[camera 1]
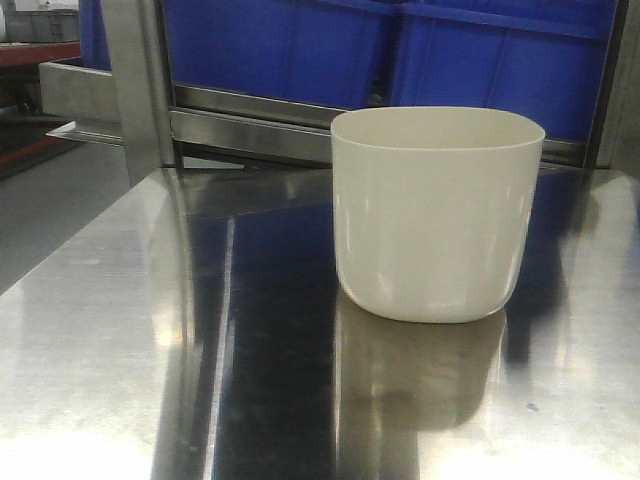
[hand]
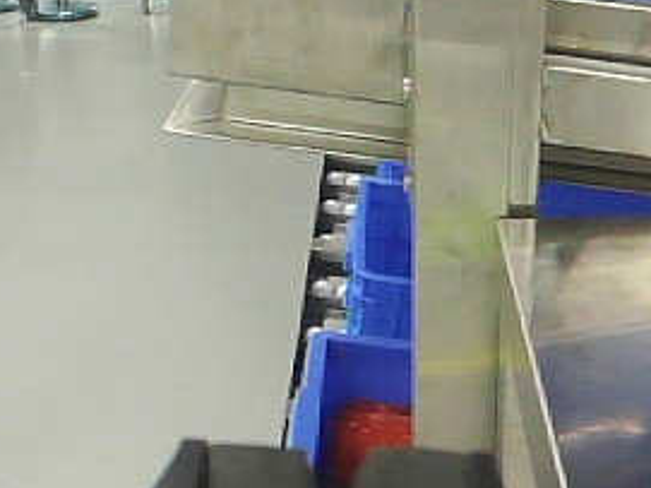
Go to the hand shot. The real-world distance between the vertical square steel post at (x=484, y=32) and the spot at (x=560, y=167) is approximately 121 millimeters.
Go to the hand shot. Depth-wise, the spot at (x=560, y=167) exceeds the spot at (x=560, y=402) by 206 millimeters.
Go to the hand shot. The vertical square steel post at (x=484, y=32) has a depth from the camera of 538 millimeters.
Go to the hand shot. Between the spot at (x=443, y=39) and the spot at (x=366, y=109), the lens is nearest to the spot at (x=443, y=39).
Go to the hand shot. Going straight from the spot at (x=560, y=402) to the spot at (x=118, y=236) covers 2006 millimeters.
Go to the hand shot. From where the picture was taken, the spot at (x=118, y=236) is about 2367 millimeters away.
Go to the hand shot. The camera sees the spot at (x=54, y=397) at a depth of 1761 millimeters.
